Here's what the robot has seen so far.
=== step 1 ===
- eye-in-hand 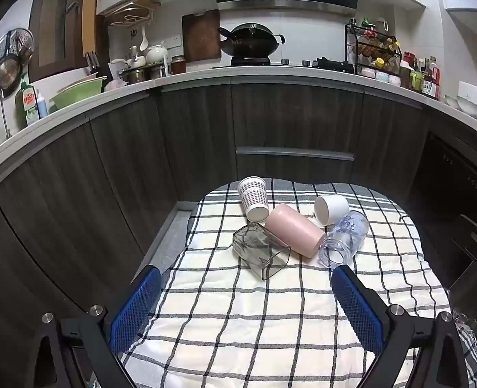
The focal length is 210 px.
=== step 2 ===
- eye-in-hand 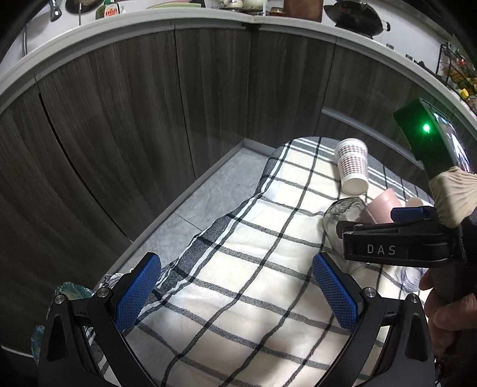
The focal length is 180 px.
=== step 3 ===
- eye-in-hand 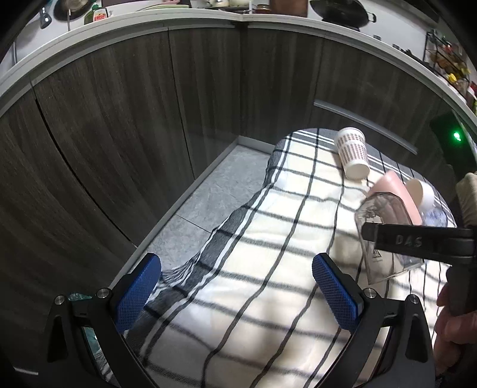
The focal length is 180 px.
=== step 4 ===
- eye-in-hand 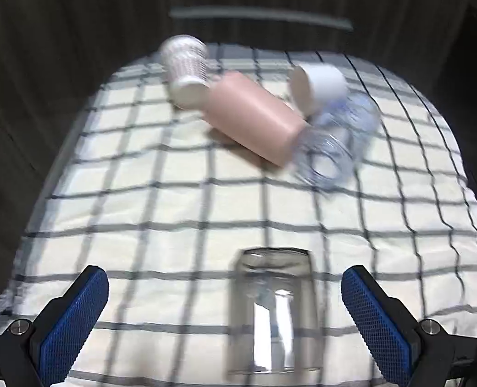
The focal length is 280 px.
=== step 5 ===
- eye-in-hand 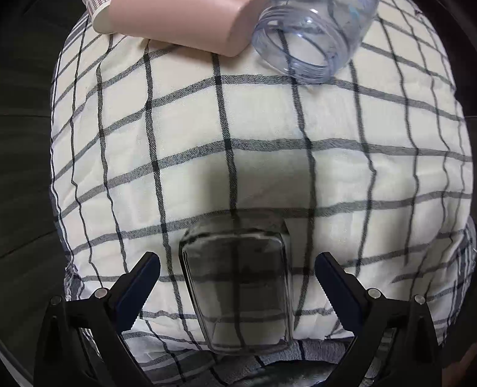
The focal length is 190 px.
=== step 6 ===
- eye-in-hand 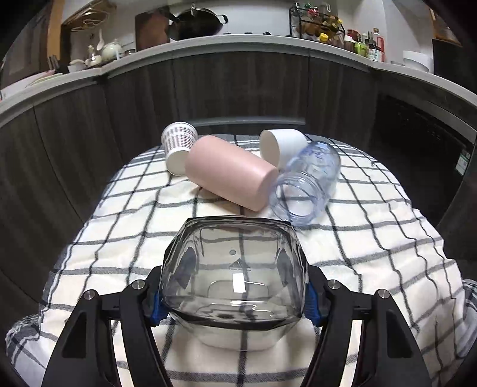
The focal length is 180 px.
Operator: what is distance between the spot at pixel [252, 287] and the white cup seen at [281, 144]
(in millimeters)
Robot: 229 millimeters.
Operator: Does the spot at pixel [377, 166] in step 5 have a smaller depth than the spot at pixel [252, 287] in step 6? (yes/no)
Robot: No.
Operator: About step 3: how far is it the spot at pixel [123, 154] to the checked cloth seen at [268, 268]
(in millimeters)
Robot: 474 millimeters.
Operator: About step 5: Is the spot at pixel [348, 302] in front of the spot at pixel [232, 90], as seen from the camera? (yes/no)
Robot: Yes.
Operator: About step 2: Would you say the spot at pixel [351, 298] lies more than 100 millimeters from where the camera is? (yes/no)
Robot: No.
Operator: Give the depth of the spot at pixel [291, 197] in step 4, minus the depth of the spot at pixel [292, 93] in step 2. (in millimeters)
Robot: -425 millimeters.
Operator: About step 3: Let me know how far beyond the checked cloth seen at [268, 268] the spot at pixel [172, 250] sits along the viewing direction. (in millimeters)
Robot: 525 millimeters.
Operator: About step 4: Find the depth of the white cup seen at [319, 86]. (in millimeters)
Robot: 325 millimeters.
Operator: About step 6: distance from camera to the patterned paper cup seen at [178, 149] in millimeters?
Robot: 270 millimeters.
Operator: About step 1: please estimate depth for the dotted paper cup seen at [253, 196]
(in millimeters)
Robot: 469 millimeters.
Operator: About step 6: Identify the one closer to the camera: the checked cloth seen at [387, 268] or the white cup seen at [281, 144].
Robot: The checked cloth.
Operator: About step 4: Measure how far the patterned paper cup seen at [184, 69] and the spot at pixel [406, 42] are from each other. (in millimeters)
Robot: 882 millimeters.
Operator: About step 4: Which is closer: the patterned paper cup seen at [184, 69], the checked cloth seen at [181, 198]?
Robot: The checked cloth.
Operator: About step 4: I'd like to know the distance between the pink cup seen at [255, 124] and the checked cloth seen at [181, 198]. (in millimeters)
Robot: 109 millimeters.
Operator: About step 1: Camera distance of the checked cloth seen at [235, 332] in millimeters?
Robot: 263 millimeters.
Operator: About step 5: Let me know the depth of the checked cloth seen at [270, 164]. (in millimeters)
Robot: 134 millimeters.
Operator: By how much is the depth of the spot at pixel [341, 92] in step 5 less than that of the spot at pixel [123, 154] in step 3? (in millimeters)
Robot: 315 millimeters.
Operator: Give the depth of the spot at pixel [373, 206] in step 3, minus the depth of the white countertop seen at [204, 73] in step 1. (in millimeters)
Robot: -634 millimeters.
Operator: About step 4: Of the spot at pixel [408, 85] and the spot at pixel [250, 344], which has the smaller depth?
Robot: The spot at pixel [250, 344].
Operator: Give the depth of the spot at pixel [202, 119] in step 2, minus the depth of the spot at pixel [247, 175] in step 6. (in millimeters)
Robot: 479 millimeters.
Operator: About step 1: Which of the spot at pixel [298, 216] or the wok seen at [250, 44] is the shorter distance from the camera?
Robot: The spot at pixel [298, 216].
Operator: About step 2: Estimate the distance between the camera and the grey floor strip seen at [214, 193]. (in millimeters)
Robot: 929 millimeters.
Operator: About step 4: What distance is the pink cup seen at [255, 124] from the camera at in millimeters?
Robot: 290 millimeters.
